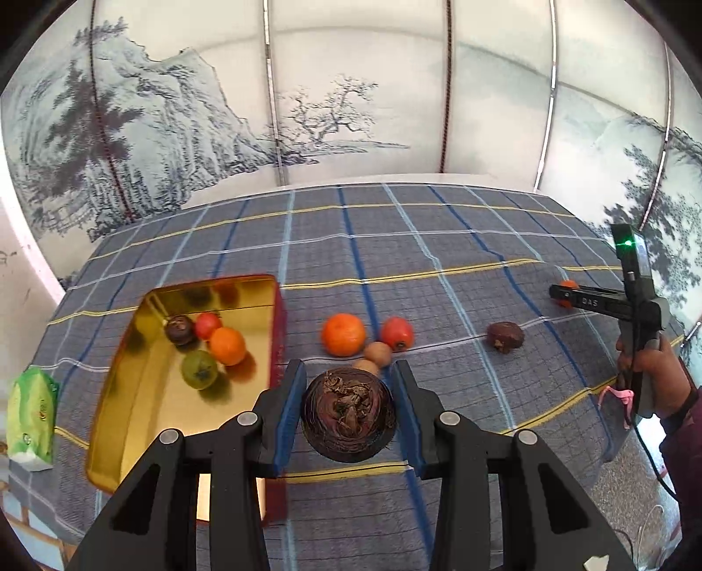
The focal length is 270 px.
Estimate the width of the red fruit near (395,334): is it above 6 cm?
No.

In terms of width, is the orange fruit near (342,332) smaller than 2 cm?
No.

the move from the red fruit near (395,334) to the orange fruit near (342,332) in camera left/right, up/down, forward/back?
5 cm left / 0 cm up / 0 cm back.

